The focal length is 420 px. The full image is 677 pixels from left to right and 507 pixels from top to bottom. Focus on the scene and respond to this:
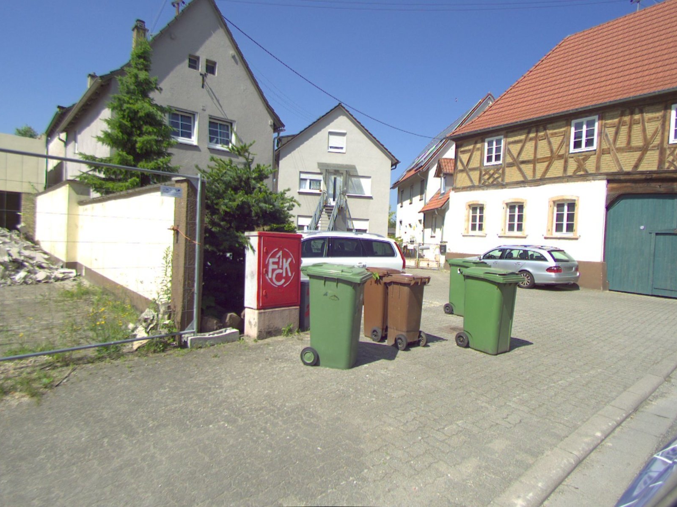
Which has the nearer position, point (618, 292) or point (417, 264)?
point (618, 292)

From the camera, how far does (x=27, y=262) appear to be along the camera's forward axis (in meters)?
9.41

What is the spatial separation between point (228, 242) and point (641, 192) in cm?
1485

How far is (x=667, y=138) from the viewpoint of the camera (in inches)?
536

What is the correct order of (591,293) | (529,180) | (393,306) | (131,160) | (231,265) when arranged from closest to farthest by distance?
(393,306), (231,265), (131,160), (591,293), (529,180)

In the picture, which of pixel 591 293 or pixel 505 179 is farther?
pixel 505 179

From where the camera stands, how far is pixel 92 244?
9.56 metres

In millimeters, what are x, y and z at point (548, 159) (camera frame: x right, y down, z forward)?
(8351, -3618, 16869)

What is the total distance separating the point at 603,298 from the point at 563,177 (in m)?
5.66

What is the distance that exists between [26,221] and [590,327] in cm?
2038

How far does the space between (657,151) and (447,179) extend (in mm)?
15443

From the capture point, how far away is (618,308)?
10114 millimetres

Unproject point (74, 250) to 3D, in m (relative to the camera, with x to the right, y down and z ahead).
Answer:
(-7.12, -0.07, 11.16)

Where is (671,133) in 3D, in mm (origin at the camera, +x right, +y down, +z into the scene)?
(10621, -3687, 13611)

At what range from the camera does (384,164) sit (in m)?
27.4

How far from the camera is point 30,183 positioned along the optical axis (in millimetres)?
17437

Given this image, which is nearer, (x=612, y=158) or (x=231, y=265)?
(x=231, y=265)

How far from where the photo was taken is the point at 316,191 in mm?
26649

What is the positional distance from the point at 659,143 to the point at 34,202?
77.5 ft

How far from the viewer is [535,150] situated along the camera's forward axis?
17316 mm

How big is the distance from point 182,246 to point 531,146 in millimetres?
16399

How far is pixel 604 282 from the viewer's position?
1500cm

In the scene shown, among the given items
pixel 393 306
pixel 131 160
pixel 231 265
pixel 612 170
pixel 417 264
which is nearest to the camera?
pixel 393 306
